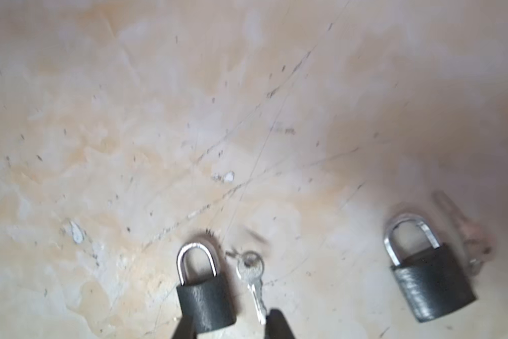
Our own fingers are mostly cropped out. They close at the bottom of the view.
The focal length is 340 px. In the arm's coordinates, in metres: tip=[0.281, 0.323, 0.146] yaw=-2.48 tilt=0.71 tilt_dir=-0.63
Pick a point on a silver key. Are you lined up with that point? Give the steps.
Silver key: at (249, 261)
Where the gripper would land if it went straight down: (268, 272)
Error right in the picture ≈ -0.012 m
Error up in the picture ≈ 0.006 m
Picture right, in the arm's axes = (cos(yaw), sin(yaw)) = (cos(-2.48), sin(-2.48)) = (-0.789, -0.614)
Picture up, in the arm's axes = (-sin(yaw), cos(yaw)) = (0.614, -0.789)
Move = error right × picture right + error up × picture up = -0.012 × (-0.789, -0.614) + 0.006 × (0.614, -0.789) = (0.013, 0.003) m
Goal = tip + move = (0.281, 0.323) + (0.013, 0.003) = (0.294, 0.326) m
Length of the move = √(0.013² + 0.003²) = 0.013 m
Lined up (within 0.02 m)? 0.013 < 0.02, so yes
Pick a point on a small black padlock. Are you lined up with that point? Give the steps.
Small black padlock: at (205, 299)
Where the gripper would land if it went straight down: (268, 272)
Error right in the picture ≈ -0.037 m
Error up in the picture ≈ -0.015 m
Picture right, in the arm's axes = (cos(yaw), sin(yaw)) = (cos(-2.48), sin(-2.48)) = (-0.789, -0.614)
Picture up, in the arm's axes = (-sin(yaw), cos(yaw)) = (0.614, -0.789)
Move = error right × picture right + error up × picture up = -0.037 × (-0.789, -0.614) + (-0.015) × (0.614, -0.789) = (0.020, 0.035) m
Goal = tip + move = (0.281, 0.323) + (0.020, 0.035) = (0.301, 0.358) m
Length of the move = √(0.020² + 0.035²) = 0.040 m
Lined up (within 0.02 m)? 0.040 ≥ 0.02, so no
